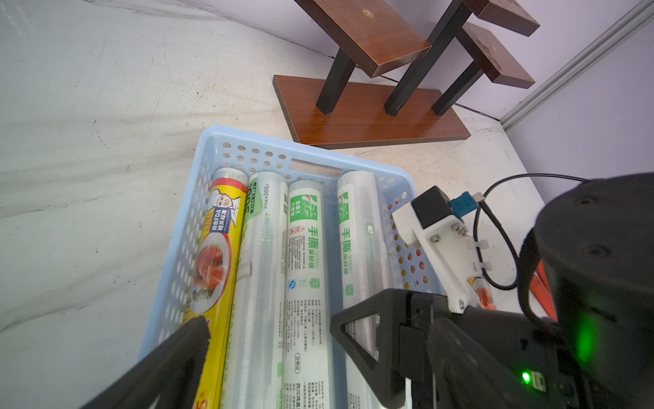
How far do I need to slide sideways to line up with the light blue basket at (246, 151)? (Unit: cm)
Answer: 8.2 to the left
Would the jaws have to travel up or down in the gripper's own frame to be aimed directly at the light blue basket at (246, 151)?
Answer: up
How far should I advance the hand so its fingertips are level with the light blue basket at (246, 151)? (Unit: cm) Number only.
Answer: 18.3
